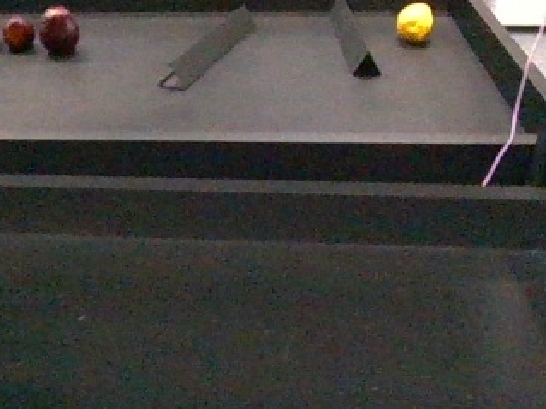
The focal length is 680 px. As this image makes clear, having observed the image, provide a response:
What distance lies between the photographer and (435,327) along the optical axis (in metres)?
0.701

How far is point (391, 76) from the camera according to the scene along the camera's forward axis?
1155 millimetres

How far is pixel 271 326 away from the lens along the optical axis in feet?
2.268

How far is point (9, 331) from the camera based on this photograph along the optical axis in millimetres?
670

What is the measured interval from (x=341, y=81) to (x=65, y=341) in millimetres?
661

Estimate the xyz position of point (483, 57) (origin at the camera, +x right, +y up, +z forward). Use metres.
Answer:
(0.353, 0.248, 1.184)

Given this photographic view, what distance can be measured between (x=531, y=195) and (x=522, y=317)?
146 millimetres

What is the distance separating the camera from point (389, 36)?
4.322ft

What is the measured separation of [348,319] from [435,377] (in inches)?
4.15

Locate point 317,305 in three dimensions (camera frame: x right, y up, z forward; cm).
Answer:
(4.6, -10.6, 72.0)

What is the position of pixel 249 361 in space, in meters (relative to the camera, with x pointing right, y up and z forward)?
(-0.023, -0.150, 0.647)

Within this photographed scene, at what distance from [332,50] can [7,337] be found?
0.814m

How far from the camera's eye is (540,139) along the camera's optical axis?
81.5 centimetres

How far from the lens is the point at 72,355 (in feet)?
2.119

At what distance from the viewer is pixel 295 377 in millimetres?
634

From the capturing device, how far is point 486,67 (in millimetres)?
1173
